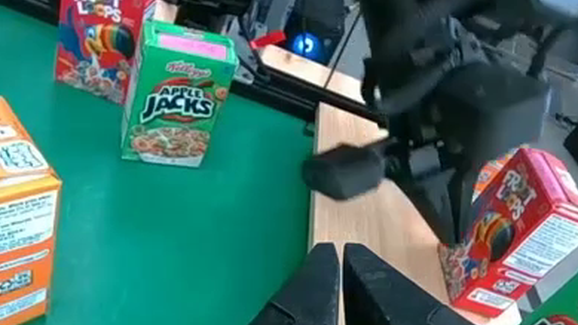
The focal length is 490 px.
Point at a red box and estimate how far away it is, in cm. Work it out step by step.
Location: (517, 233)
Edge pixels: (446, 287), (571, 177)
Apparent size = sqrt((571 - 446)**2 + (287 - 177)**2) = 167 px
True size ~ 13.0 cm
Distance from the camera = focal length * true size / apparent size = 490 * 13.0 / 167 = 38.1 cm
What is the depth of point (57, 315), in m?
0.309
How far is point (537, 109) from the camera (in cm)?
25.9
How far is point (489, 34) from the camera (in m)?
0.280
